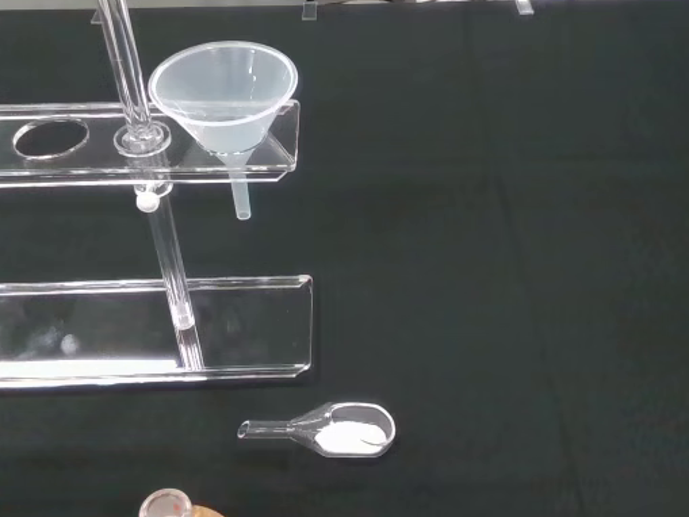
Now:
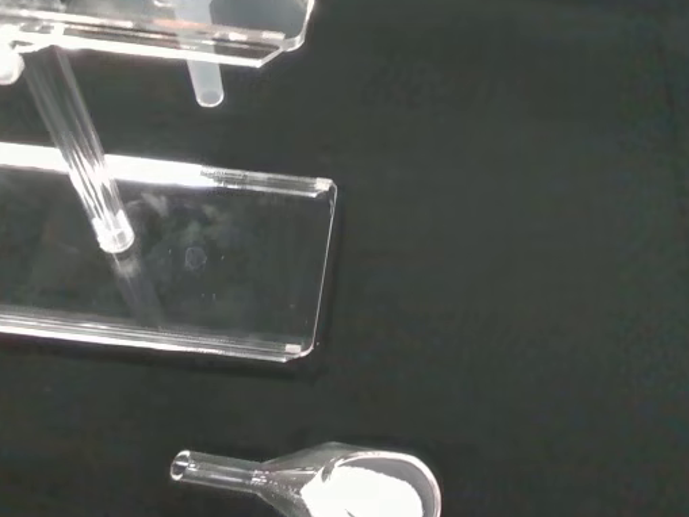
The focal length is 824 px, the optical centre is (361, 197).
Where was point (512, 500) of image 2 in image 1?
[437, 427]
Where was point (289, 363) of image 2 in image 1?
[297, 377]
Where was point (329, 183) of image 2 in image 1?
[307, 277]
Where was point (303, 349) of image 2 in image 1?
[305, 365]
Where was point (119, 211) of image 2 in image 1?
[187, 303]
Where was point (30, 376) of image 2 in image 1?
[143, 402]
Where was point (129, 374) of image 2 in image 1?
[202, 393]
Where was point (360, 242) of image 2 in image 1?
[331, 308]
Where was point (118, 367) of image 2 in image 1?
[195, 391]
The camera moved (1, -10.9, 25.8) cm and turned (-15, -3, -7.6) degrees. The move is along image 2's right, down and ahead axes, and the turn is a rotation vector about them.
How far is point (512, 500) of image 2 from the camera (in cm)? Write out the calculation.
Same point in image 1: (437, 427)
Lens distortion: small
With the camera's turn undone = (437, 427) rotated by (15, 3, 7.6) degrees = (461, 217)
Shift in y = 217 − 500 = -283 px
Pixels from centre = 217 − 197 = 20 px
Depth = (focal length × move down − pixels from centre × move ahead) ÷ shift = (824 × (-10.9) − 20 × 25.8) ÷ (-283) = (-8981.6 − 516) ÷ (-283) = -9497.6 ÷ (-283) = 33.6 cm
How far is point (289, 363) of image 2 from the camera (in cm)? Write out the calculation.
Same point in image 1: (297, 377)
Lens distortion: small
With the camera's turn undone = (297, 377) rotated by (15, 3, 7.6) degrees = (333, 152)
Shift in y = 152 − 363 = -211 px
Pixels from centre = 152 − 197 = -45 px
Depth = (focal length × move down − pixels from centre × move ahead) ÷ shift = (824 × (-10.9) − (-45) × 25.8) ÷ (-211) = (-8981.6 − (-1161)) ÷ (-211) = -7820.6 ÷ (-211) = 37.1 cm
